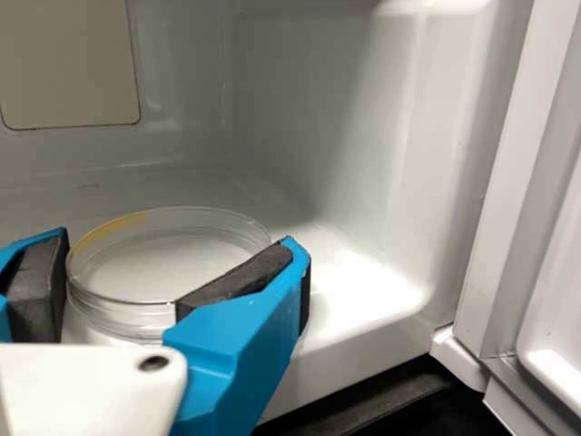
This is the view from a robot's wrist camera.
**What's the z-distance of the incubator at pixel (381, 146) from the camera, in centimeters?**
19.2

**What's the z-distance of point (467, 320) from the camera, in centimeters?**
18.5

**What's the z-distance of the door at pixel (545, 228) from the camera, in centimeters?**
13.4

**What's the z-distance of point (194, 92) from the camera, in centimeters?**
36.1

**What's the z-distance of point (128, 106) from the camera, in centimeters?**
34.9

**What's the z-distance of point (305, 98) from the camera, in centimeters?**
25.5

